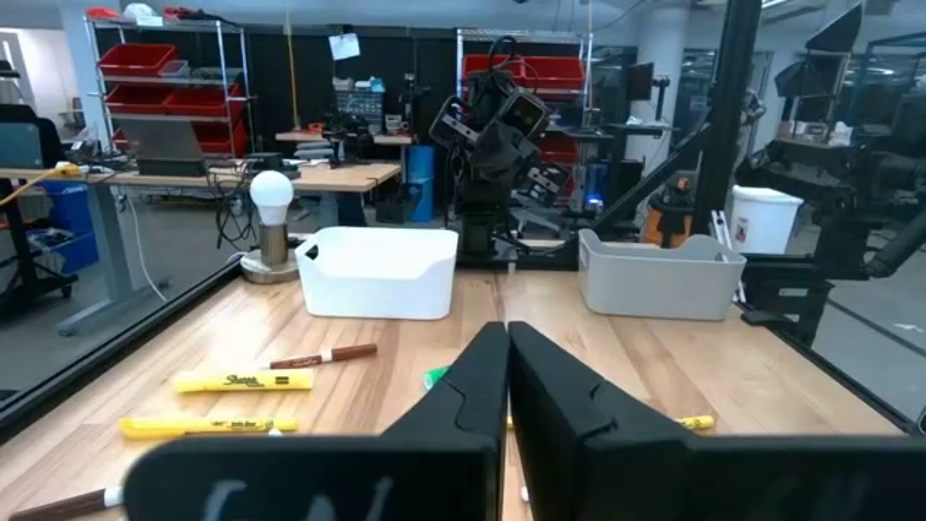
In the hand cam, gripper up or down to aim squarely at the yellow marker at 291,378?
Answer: Down.
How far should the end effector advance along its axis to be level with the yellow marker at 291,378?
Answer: About 275 millimeters.
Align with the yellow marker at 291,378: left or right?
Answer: Left.
